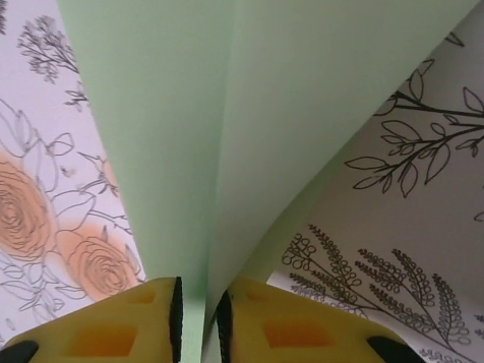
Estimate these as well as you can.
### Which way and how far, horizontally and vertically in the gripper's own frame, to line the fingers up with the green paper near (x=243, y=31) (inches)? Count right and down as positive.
[0.4, -2.2]

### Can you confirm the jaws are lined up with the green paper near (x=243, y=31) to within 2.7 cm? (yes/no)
no

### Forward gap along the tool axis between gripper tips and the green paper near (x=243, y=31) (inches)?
0.8

